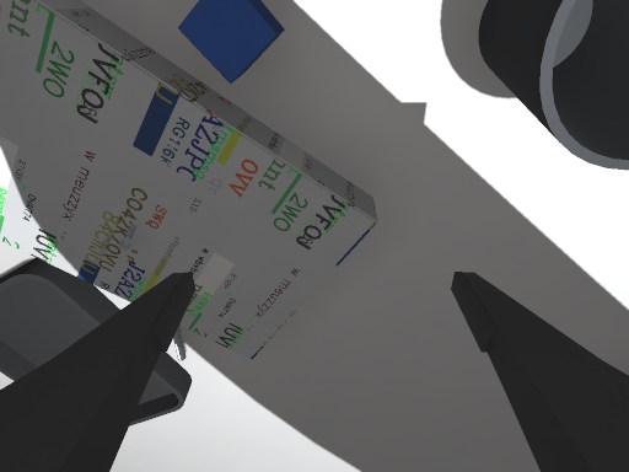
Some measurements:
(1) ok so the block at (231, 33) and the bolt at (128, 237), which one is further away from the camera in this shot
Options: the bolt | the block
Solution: the bolt
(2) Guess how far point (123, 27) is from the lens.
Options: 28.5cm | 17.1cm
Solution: 17.1cm
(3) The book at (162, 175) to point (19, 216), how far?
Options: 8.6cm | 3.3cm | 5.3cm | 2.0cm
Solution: 8.6cm
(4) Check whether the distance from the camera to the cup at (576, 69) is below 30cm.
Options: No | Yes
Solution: Yes
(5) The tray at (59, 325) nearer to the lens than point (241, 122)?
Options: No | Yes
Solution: No
